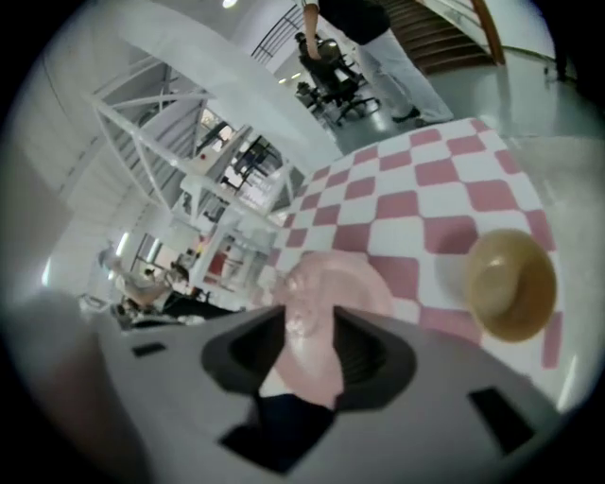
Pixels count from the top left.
camera-to-spot at (294, 289) distance (centimeters) = 29.8
depth reading for the spot at (332, 228) (centimeters) = 32.8
the spot at (198, 176) depth (from camera) (centimeters) = 52.9
viewer distance to the spot at (270, 233) (centimeters) = 171.8
spatial distance the spot at (205, 261) to the spot at (290, 298) (centimeters) = 100.5
the spot at (205, 261) z-depth (centimeters) = 95.7
less depth (the spot at (290, 298) vs the spot at (279, 128)) = spot at (290, 298)
